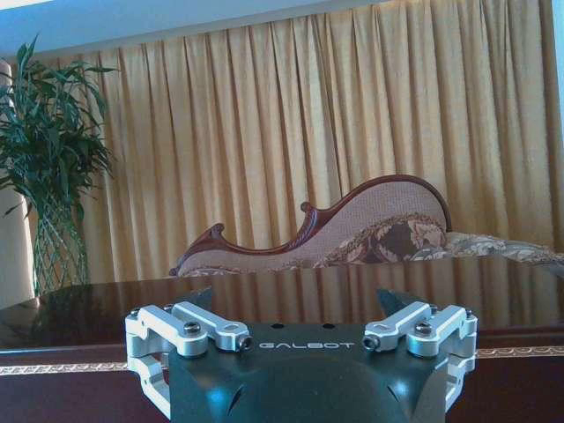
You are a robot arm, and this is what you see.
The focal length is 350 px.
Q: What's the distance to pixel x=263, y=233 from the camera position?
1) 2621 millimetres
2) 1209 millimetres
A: 1
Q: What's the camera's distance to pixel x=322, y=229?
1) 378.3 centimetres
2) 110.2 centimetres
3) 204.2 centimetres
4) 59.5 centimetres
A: 3
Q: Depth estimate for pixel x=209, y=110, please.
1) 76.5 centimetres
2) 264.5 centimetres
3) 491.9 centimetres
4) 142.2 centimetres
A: 2
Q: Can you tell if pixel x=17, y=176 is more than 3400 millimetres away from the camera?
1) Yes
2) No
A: 2
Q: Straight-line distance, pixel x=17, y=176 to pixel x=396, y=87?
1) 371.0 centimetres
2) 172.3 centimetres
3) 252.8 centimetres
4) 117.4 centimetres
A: 3
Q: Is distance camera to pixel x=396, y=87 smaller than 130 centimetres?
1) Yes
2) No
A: 2
